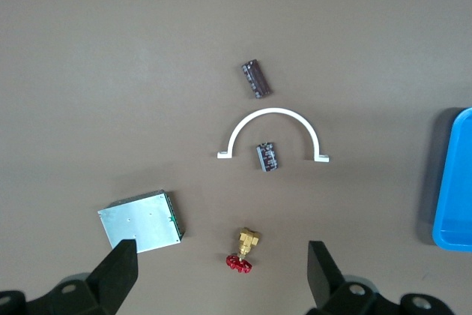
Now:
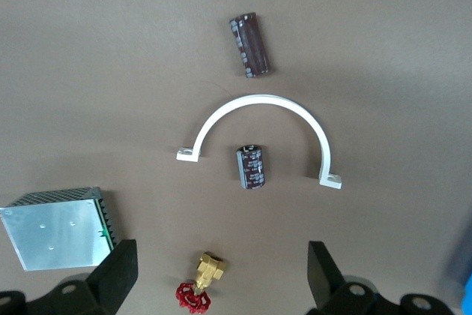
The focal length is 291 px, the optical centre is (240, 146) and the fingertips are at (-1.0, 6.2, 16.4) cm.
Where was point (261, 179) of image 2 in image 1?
[275, 163]
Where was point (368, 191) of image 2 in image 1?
[349, 162]
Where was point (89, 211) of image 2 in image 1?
[161, 203]
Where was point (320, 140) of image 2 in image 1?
[310, 133]
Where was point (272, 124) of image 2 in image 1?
[277, 126]
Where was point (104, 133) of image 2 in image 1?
[165, 150]
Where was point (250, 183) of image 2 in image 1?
[268, 166]
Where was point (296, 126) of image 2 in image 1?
[293, 125]
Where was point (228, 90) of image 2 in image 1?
[245, 108]
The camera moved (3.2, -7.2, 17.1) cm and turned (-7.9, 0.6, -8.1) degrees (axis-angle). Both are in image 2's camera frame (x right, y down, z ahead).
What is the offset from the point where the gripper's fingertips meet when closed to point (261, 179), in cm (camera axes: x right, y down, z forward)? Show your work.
Same point in image 1: (275, 163)
Lens distortion: small
With the camera's turn undone = (275, 163) rotated by (7.9, -0.6, 8.1) degrees = (272, 127)
Disparity in y = 127 − 179 = -52 px
Pixels from centre = 127 − 146 = -19 px
Depth = (focal length × move down − pixels from centre × move ahead) ÷ disparity = (291 × (-7.2) − (-19) × 17.1) ÷ (-52) = (-2095.2 − (-324.9)) ÷ (-52) = -1770.3 ÷ (-52) = 34.0 cm
Right of the camera = (x − centre x) × depth ÷ focal length = (261 − 240) × 34.0 ÷ 291 = 2.5 cm
Down from the camera = (y − centre y) × depth ÷ focal length = (179 − 146) × 34.0 ÷ 291 = 3.9 cm
From the fingertips = (right, down, depth) − fingertips = (2.5, 3.9, 34.0) − (-1.0, 6.2, 16.4) = (3.5, -2.3, 17.6) cm
Between the fingers? no
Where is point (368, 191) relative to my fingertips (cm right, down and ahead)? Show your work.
Same point in image 1: (349, 162)
Lens distortion: small
With the camera's turn undone = (349, 162) rotated by (7.9, -0.6, 8.1) degrees = (345, 137)
Disparity in y = 137 − 191 = -54 px
Pixels from centre = 137 − 146 = -9 px
Depth = (focal length × move down − pixels from centre × move ahead) ÷ disparity = (291 × (-7.2) − (-9) × 17.1) ÷ (-54) = (-2095.2 − (-153.9)) ÷ (-54) = -1941.3 ÷ (-54) = 35.9 cm
Right of the camera = (x − centre x) × depth ÷ focal length = (368 − 240) × 35.9 ÷ 291 = 15.8 cm
Down from the camera = (y − centre y) × depth ÷ focal length = (191 − 146) × 35.9 ÷ 291 = 5.6 cm
From the fingertips = (right, down, depth) − fingertips = (15.8, 5.6, 35.9) − (-1.0, 6.2, 16.4) = (16.8, -0.6, 19.5) cm
Between the fingers? no
